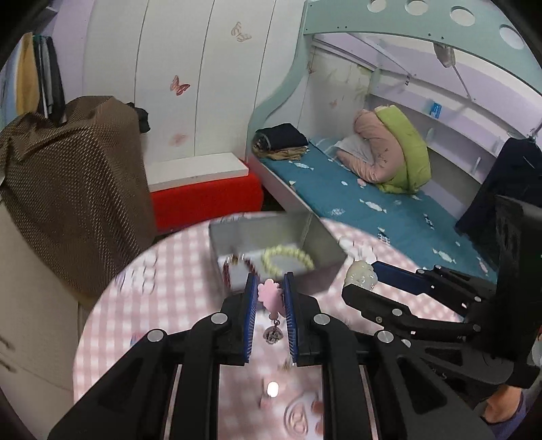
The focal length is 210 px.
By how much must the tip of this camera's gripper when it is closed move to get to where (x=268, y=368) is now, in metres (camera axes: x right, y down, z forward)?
(-0.004, 0.114, 0.054)

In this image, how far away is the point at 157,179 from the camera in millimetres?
1031

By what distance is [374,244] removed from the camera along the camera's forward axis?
36.4 cm

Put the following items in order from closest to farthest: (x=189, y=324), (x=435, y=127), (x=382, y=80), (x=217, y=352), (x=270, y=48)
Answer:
(x=217, y=352) < (x=189, y=324) < (x=270, y=48) < (x=435, y=127) < (x=382, y=80)

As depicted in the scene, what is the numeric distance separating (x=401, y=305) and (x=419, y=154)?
1491mm

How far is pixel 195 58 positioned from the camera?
2.924 feet

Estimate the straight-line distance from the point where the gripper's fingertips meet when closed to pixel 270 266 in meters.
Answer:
0.156

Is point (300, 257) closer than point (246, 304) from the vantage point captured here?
No

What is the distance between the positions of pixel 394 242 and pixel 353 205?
29.8 cm

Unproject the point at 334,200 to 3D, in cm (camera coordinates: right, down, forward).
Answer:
(31.7, -13.3, 103.9)

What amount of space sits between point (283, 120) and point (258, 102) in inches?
10.07

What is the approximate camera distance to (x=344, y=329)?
0.069 meters

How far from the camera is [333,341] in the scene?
62 mm

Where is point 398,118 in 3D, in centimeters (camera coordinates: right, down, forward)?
(90.6, -77.5, 115.4)

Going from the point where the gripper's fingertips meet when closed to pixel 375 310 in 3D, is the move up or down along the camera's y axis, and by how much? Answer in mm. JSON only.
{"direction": "down", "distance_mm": 21}

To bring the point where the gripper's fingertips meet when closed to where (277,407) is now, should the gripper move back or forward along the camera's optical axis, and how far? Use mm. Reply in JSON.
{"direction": "forward", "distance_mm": 19}

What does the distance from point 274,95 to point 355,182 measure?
82.9 cm

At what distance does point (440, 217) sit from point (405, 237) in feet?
2.017

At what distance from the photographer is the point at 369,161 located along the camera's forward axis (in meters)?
1.290

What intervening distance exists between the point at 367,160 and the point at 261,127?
0.792 m

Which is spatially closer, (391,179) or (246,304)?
(246,304)

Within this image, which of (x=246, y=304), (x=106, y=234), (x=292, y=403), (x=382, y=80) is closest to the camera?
(x=246, y=304)

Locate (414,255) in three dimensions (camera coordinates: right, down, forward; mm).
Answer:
(657, 130, 802)

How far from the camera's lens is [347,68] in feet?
4.380

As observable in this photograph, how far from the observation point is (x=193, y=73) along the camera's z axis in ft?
3.130

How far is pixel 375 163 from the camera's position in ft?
4.067
